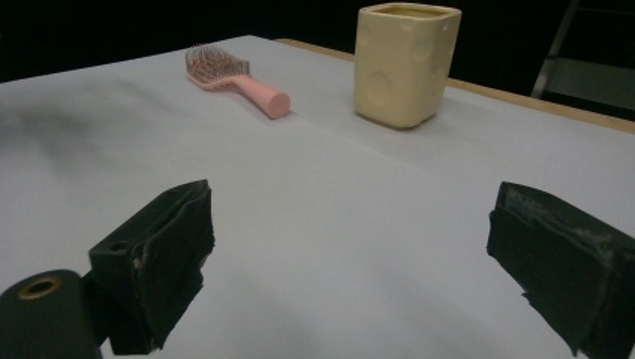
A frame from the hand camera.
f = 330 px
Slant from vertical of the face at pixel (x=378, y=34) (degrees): 1°
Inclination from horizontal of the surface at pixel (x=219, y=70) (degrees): 15°
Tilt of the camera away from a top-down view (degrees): 54°
